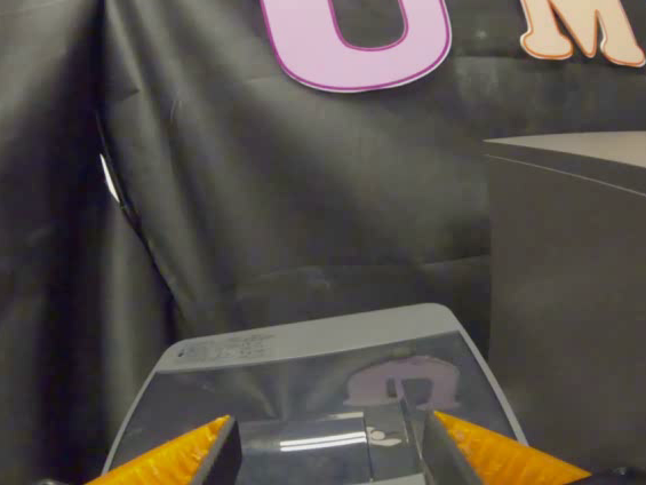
Query: Can you see whether the point at (298, 150) or the point at (54, 283) is farther from the camera?
Result: point at (298, 150)
Query: Is the point at (393, 233) at less than 200 millimeters from the camera?
Result: No
Query: Work out how far the point at (175, 320) is from the camera's viewpoint. (in mm) Digits only.
Result: 474
Query: depth from camera for the point at (509, 459)
(in mm) Digits only.
Result: 90
Query: Camera distance of the point at (65, 400), in mm? Digits only.
Result: 314
Query: Quick one: depth of the point at (40, 325), in mm? Digits only.
Result: 299
Query: Measure the straight-line distance from the point at (509, 459) to the point at (40, 325). (in mm) Digits only.
Result: 412
Query: If you measured straight from the point at (393, 233) to the point at (54, 283) with a ruler, what would you get, in mm? Digits only.
Result: 408
